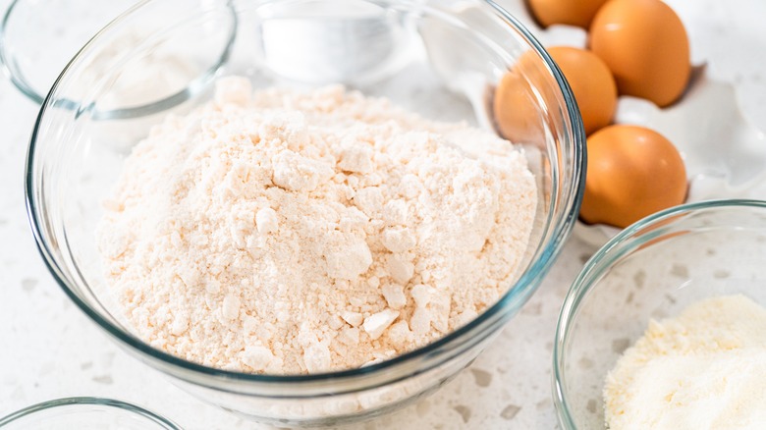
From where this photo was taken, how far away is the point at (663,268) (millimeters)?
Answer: 484 mm
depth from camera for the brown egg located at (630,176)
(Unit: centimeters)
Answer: 47.5 cm
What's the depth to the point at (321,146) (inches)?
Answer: 17.2 in
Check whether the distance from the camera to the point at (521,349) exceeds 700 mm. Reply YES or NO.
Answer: NO
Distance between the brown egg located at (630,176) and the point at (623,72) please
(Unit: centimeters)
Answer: 6.4 cm
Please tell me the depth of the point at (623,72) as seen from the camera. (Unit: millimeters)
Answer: 516 mm
